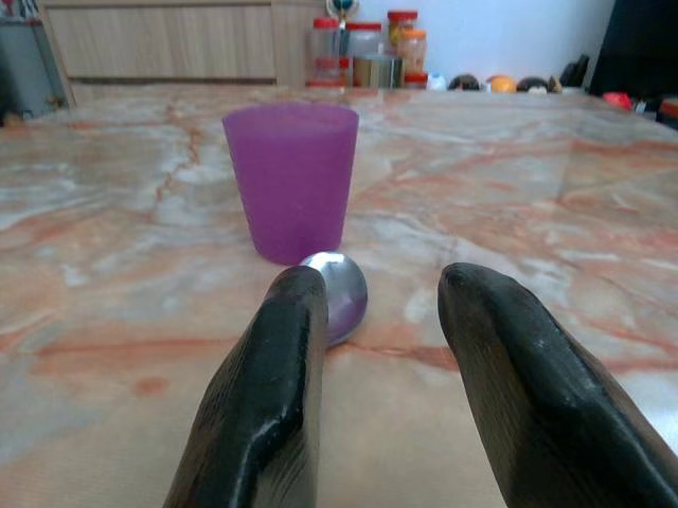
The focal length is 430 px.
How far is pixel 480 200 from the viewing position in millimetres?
334

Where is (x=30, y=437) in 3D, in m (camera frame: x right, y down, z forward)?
(-0.105, 0.064, 0.148)

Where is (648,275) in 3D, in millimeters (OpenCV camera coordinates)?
(171, 14, 238)

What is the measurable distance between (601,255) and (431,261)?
103mm

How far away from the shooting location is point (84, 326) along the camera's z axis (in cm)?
20.1

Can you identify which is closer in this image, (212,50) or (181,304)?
(181,304)

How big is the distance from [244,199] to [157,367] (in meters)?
0.100

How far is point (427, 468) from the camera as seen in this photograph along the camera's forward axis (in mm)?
138

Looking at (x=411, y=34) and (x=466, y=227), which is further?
(x=411, y=34)

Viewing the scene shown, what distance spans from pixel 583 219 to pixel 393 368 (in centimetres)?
20.7

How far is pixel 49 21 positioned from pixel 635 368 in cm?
124.3

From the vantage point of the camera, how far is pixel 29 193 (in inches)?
13.74

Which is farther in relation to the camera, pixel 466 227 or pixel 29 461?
pixel 466 227

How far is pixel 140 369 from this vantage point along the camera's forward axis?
17.6 cm

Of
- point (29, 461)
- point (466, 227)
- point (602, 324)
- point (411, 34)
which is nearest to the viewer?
point (29, 461)

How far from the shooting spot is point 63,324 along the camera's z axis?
0.201 metres

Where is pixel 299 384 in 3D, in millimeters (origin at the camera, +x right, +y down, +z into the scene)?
(-5, 19, 61)

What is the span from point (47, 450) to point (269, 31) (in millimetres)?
931

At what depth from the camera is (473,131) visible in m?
0.523

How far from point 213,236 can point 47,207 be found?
0.146 metres

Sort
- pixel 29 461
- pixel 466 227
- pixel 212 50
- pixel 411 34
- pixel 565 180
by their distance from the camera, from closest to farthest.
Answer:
pixel 29 461, pixel 466 227, pixel 565 180, pixel 212 50, pixel 411 34

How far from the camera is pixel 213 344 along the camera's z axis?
0.189 metres

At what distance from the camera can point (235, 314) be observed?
20.7 centimetres
